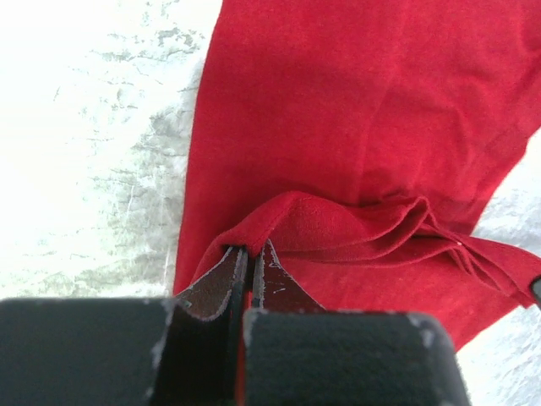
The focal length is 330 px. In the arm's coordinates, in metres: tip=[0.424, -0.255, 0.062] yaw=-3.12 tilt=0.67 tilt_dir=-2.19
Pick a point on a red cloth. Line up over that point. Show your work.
Red cloth: at (361, 127)
Spot straight below the gripper: (228, 214)
Offset right in the image ≈ 0.079 m
Offset up in the image ≈ 0.044 m
Image right, in the arm's axes = (cos(yaw), sin(yaw)) = (cos(-3.12), sin(-3.12)) = (-1.000, -0.022)
Image up, in the arm's axes = (-sin(yaw), cos(yaw)) = (0.022, -1.000)
Move = offset right × image right + offset up × image up = 0.079 × (-1.000, -0.022) + 0.044 × (0.022, -1.000) = (-0.078, -0.046) m
New position = tip + move = (0.424, -0.255) + (-0.078, -0.046) = (0.346, -0.301) m
Length of the move = √((-0.078)² + (-0.046)²) = 0.091 m
Lined up to begin with (within 0.02 m)? 0.091 ≥ 0.02, so no
